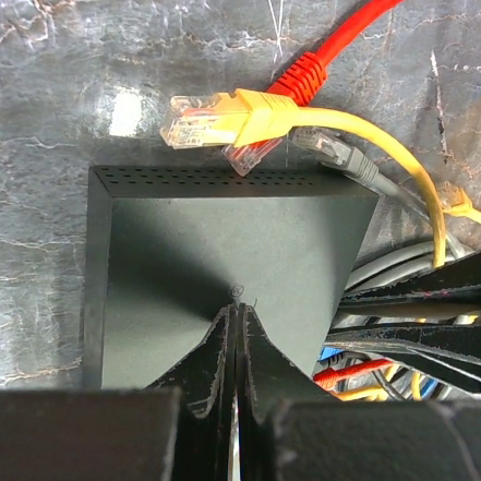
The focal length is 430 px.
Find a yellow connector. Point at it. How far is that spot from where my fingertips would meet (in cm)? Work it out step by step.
Where the fingertips would meet: at (235, 315), depth ≈ 14.9 cm
Yellow connector: at (218, 119), depth ≈ 11.5 cm
Forward = object depth - fingertip depth = 11.5 - 14.9 = -3.4 cm
Right of the fingertips ≈ -0.4 cm
Down from the fingertips ≈ -5.7 cm
Total distance = sqrt(forward^2 + right^2 + down^2) = sqrt((-3.4)^2 + (-0.4)^2 + (-5.7)^2) = 6.6 cm
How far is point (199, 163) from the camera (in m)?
0.144
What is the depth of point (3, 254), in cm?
12.7
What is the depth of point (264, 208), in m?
0.135
